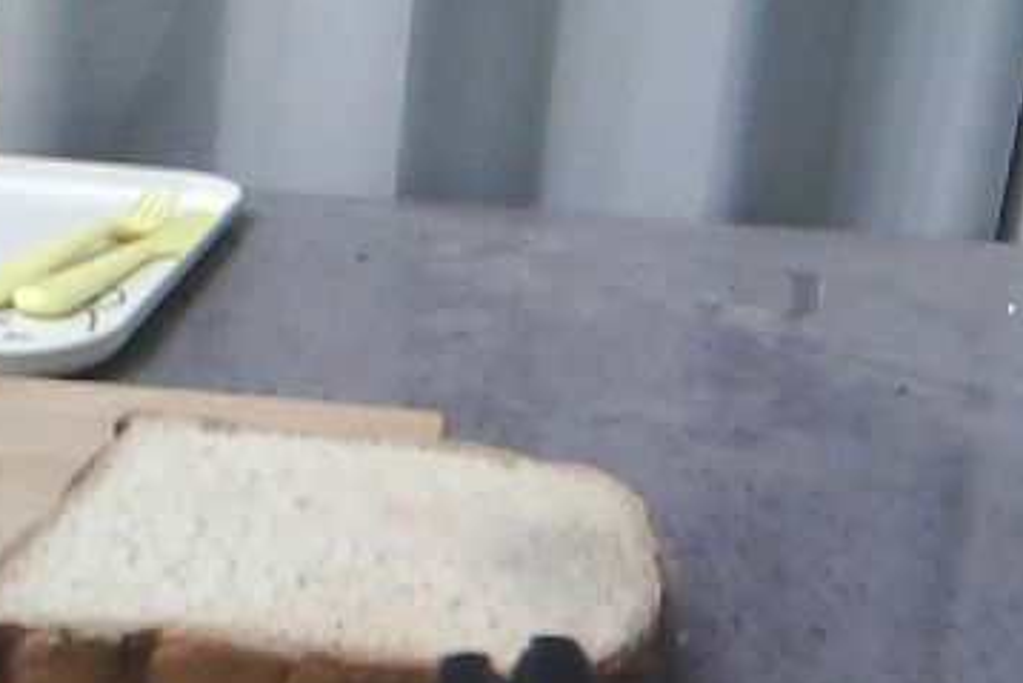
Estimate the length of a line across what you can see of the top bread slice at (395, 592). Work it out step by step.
Real size ≈ 13.5 cm
Edge pixels: (0, 556), (655, 617)
Apparent size = sqrt((655 - 0)^2 + (617 - 556)^2) = 658 px
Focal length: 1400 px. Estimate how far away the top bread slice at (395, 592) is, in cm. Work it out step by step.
Distance = focal length * real size / apparent size = 1400 * 13.5 / 658 = 28.7 cm
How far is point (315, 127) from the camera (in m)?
0.771
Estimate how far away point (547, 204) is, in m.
0.776
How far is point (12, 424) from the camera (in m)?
0.396
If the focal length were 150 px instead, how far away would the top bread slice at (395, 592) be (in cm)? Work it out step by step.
Distance = focal length * real size / apparent size = 150 * 13.5 / 658 = 3.1 cm
